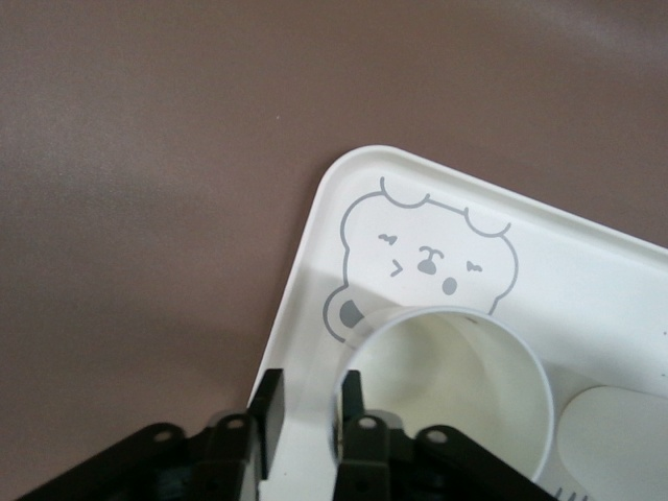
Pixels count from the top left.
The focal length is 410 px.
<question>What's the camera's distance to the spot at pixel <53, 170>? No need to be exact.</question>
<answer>198mm</answer>
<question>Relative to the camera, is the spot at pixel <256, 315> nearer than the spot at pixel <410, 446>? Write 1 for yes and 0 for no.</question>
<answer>0</answer>
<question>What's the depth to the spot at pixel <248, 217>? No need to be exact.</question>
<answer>210mm</answer>
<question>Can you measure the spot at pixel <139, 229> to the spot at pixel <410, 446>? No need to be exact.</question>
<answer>164mm</answer>
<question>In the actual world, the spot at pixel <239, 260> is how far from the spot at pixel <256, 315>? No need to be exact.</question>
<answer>30mm</answer>
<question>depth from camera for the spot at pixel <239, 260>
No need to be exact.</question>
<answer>209mm</answer>
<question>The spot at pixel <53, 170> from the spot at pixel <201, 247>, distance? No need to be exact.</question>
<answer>81mm</answer>
